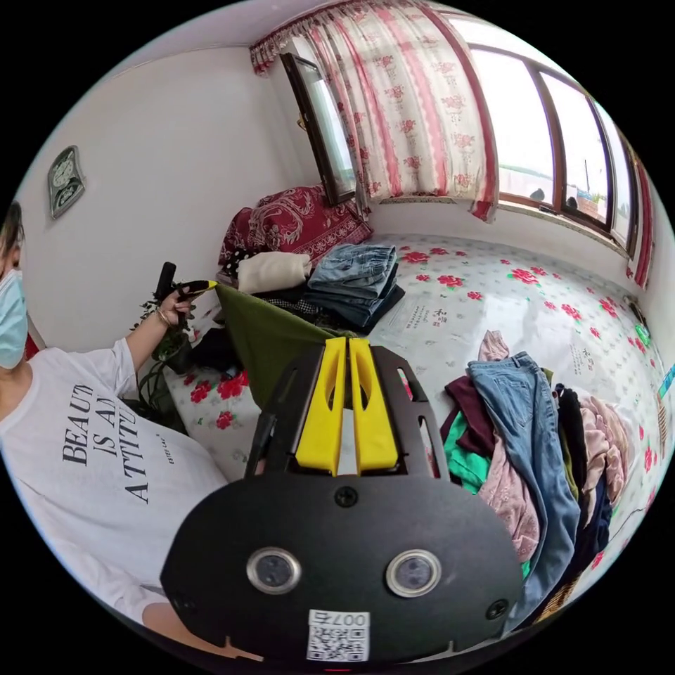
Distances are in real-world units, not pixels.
Measured point to point, pixel (451, 230) and pixel (422, 210) are 1.0 ft apart.
A straight line from pixel (389, 169) to pixel (496, 455) would be 6.4 ft long.
Checking pixel (472, 418) against pixel (422, 210), the one with less depth is pixel (472, 418).
A straight line from pixel (472, 418) to pixel (245, 227) would be 5.9 ft long.
